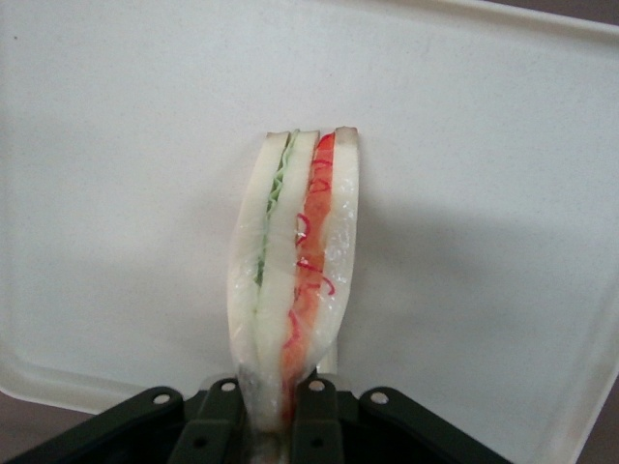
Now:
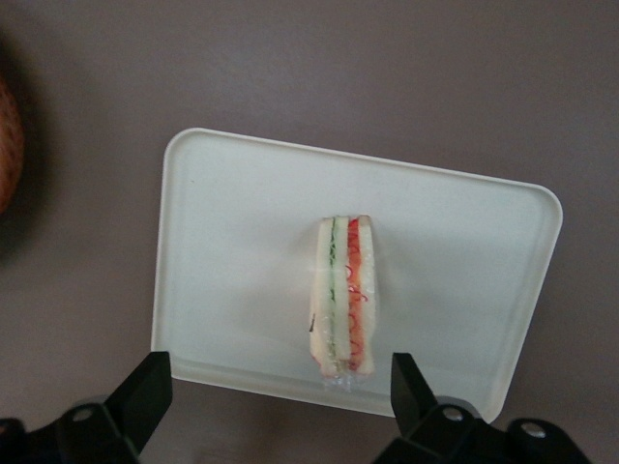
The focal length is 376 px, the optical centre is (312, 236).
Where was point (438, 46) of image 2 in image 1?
out of view
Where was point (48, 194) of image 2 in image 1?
out of view
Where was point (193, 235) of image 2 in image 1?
[38, 152]
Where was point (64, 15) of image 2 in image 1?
out of view
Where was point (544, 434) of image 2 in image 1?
on the gripper
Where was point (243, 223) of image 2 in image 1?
[125, 135]
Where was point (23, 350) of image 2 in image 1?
out of view
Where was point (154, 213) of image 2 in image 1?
out of view
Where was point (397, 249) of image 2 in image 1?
[402, 198]
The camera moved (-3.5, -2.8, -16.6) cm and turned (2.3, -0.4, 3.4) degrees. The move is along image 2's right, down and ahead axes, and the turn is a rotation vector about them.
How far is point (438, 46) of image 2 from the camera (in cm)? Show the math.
Same point in image 1: out of view, so can't triangulate
Depth by eye ≈ 32.9 cm
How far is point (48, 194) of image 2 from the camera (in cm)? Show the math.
Same point in image 1: out of view, so can't triangulate
Depth by eye ≈ 37.8 cm
